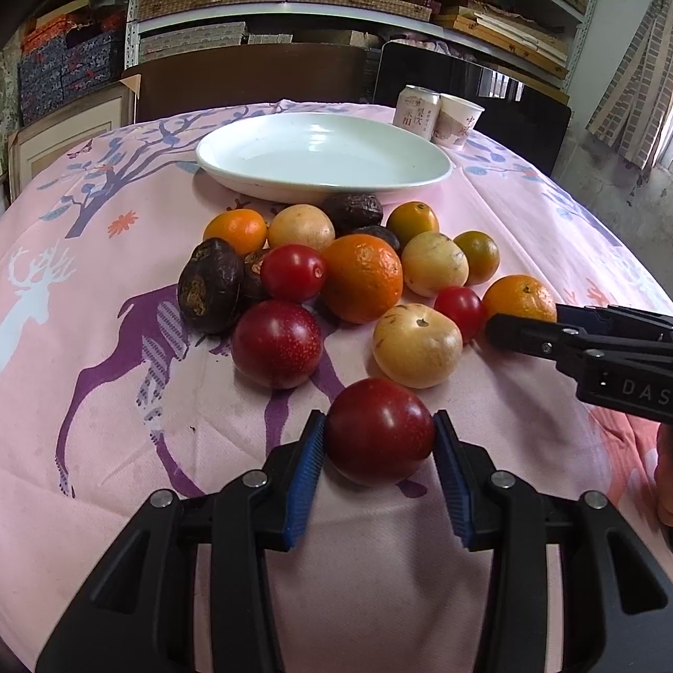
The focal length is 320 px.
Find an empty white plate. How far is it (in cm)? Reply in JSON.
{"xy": [326, 156], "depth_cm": 31.1}
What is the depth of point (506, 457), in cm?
13.8
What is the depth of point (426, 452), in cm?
11.0
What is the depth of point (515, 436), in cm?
14.7
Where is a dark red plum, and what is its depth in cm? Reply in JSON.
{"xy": [380, 430], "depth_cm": 10.2}
